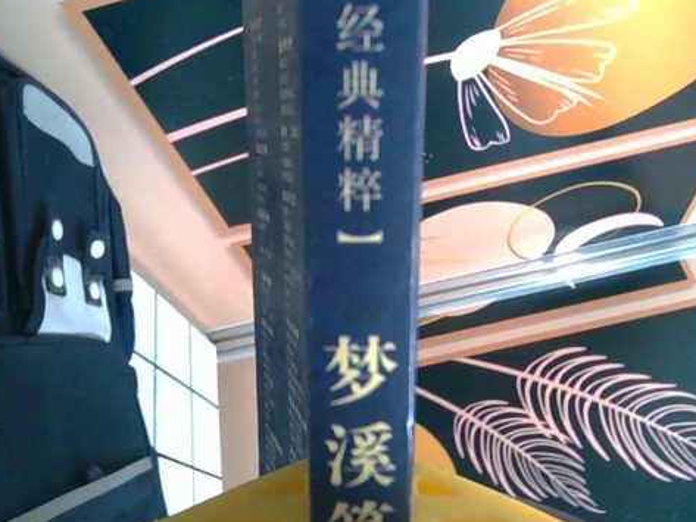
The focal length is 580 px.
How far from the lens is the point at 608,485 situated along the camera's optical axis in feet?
2.48

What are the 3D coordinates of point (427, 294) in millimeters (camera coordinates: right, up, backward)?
(124, -53, -909)

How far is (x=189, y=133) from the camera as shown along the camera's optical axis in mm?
559

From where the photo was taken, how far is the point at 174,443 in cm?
67.3

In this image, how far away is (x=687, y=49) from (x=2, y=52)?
60.4 centimetres

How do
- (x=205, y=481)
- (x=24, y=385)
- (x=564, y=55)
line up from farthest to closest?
(x=205, y=481) → (x=564, y=55) → (x=24, y=385)

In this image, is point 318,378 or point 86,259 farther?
point 86,259

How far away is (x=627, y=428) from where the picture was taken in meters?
0.78

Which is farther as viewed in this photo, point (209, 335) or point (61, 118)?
point (209, 335)

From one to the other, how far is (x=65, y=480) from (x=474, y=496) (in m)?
0.34

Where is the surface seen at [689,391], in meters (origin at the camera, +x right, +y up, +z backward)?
(0.472, -0.181, -0.789)

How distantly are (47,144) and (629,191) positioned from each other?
0.68 m

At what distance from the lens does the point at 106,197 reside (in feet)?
1.68

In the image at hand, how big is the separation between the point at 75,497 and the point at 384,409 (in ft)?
1.17

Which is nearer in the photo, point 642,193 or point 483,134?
point 483,134

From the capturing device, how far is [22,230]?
358 millimetres

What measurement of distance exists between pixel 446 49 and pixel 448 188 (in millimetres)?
213

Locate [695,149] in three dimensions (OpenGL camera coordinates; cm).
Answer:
(42.5, 13.7, -70.4)

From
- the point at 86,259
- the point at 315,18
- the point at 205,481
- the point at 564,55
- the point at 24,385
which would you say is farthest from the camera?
the point at 205,481

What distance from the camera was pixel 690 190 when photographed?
0.78m

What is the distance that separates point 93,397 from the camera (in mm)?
389

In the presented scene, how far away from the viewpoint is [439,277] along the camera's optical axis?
2.955 ft

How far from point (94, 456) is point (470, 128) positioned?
465 mm
